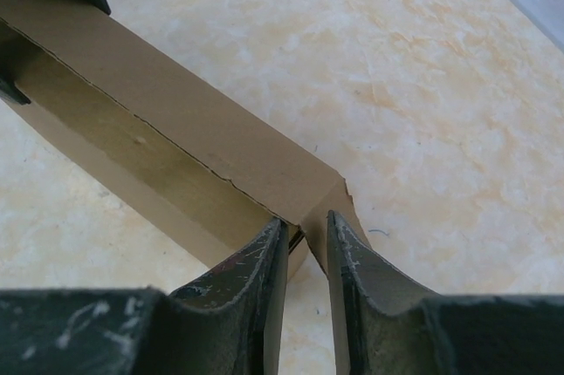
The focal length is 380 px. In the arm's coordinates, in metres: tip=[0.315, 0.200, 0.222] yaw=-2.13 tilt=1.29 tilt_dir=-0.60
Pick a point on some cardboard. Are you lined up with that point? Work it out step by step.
Cardboard: pixel (100, 65)
Where the gripper would land, going straight down: (308, 220)
Gap right in the image ≈ -0.095 m
Gap up in the image ≈ 0.069 m
Image right, in the arm's axes = (cos(yaw), sin(yaw)) = (cos(-2.13), sin(-2.13)) = (-0.531, -0.848)
Image up, in the arm's axes = (-sin(yaw), cos(yaw)) = (0.848, -0.531)
Move = gap right × image right + gap up × image up = -0.095 × (-0.531, -0.848) + 0.069 × (0.848, -0.531) = (0.109, 0.044) m
Goal = tip + move = (0.315, 0.200) + (0.109, 0.044) = (0.424, 0.244) m
Length of the move = √(0.109² + 0.044²) = 0.118 m
Lined up (within 0.02 m)? 0.118 ≥ 0.02, so no
